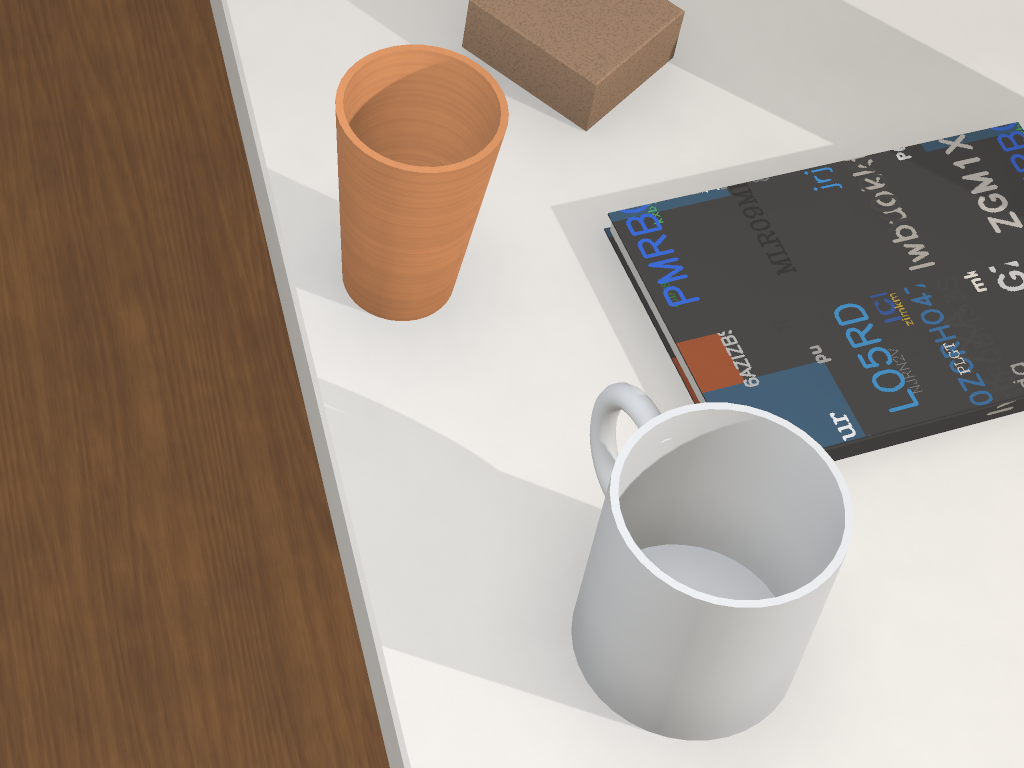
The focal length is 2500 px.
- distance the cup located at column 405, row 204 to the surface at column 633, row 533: 15.1 centimeters
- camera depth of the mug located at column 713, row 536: 95.5 centimeters
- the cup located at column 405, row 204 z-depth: 94.7 centimeters
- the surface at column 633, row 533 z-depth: 94.4 centimeters
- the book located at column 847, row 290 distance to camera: 104.1 centimeters
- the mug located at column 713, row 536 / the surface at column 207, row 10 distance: 147.0 centimeters
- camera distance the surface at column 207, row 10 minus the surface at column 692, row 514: 137.6 centimeters
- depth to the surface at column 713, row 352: 101.2 centimeters
